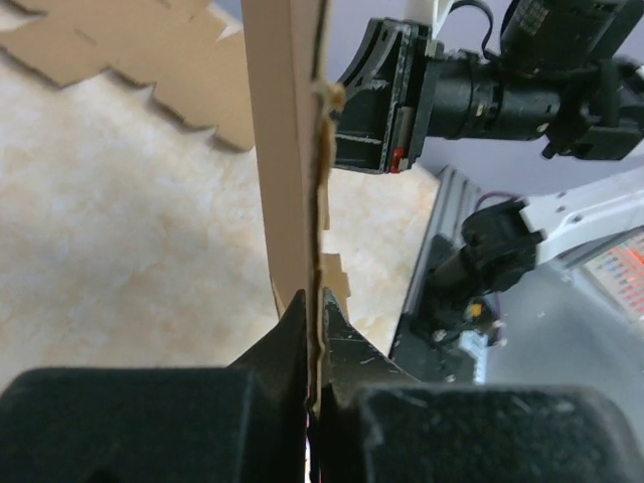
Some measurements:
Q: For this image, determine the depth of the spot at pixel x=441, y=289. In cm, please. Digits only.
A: 56.4
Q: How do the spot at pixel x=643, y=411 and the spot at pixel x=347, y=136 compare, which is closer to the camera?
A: spot at pixel x=347, y=136
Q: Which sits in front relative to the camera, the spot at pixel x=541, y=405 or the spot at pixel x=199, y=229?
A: spot at pixel x=541, y=405
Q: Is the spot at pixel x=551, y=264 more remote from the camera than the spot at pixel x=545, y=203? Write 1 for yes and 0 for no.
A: 1
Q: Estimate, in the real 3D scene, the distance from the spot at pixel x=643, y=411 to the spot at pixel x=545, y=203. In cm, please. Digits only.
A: 45.3
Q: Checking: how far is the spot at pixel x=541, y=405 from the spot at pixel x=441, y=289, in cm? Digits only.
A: 55.1
